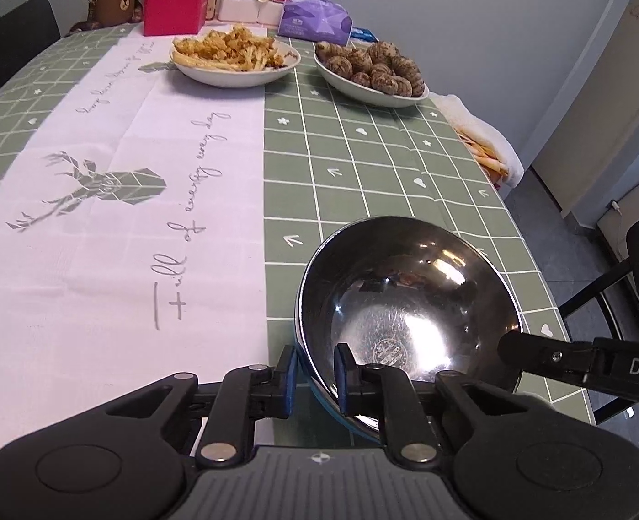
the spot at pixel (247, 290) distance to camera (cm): 24.2
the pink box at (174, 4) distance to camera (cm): 47.7
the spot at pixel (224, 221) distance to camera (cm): 27.5
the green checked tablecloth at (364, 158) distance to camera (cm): 37.9
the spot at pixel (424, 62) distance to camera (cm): 89.6
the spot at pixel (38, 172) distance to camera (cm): 25.7
